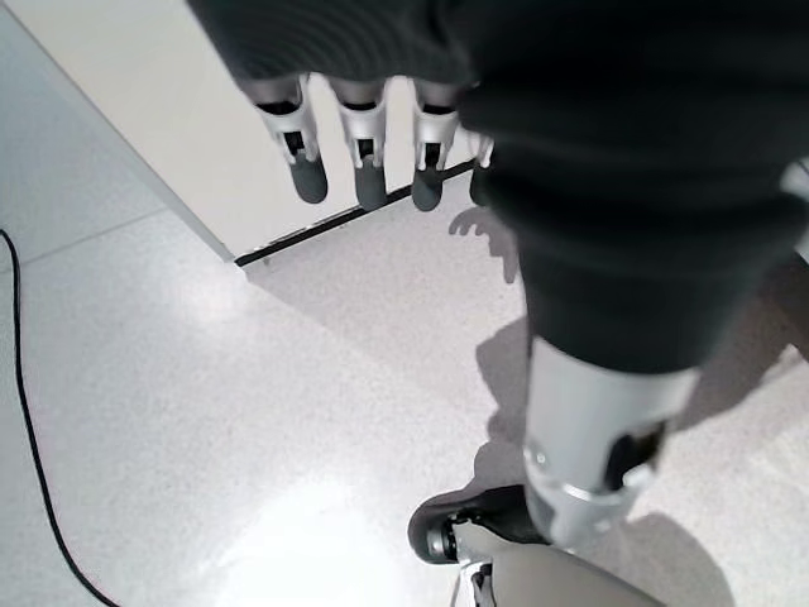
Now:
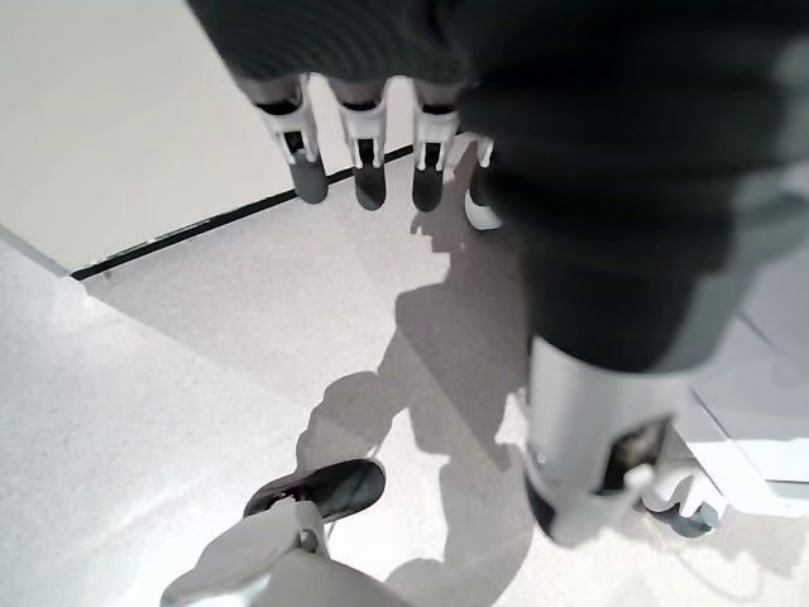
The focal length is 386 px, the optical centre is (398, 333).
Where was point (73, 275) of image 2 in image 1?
[237, 260]
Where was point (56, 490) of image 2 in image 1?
[220, 482]
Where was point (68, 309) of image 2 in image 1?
[231, 294]
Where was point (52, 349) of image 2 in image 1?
[216, 336]
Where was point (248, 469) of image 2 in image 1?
[410, 479]
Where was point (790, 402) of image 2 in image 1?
out of view
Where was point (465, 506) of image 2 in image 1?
[675, 555]
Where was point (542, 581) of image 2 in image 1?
out of view
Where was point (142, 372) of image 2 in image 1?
[300, 363]
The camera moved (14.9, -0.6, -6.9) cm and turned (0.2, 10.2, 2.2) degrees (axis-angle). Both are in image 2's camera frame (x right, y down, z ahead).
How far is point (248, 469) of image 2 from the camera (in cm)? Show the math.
Match in image 1: (410, 479)
Lens distortion: small
Without the rotation = (410, 479) rotated by (-0.2, -10.2, -2.2) degrees = (347, 483)
Shift in x = 347 − 248 = 99 px
Pixels from centre = 347 − 398 = -51 px
Depth = (focal length × move right − pixels from centre × move ahead) ÷ shift = (386 × 14.9 − (-51) × (-6.9)) ÷ 99 = (5751.4 − 351.9) ÷ 99 = 5399.5 ÷ 99 = 54.5 cm
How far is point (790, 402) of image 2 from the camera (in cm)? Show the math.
Match in image 1: out of view, so can't triangulate
Estimated depth ≈ 40.8 cm
